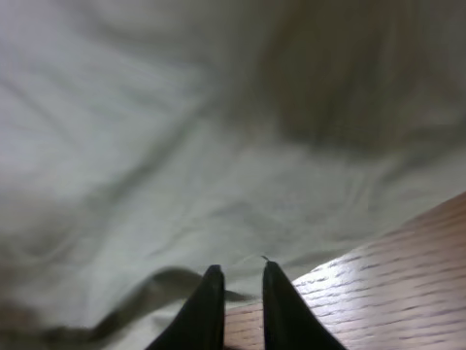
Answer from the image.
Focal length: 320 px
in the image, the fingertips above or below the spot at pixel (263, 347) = Above.
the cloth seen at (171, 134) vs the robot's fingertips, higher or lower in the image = Higher.
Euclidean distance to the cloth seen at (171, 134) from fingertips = 9 cm.
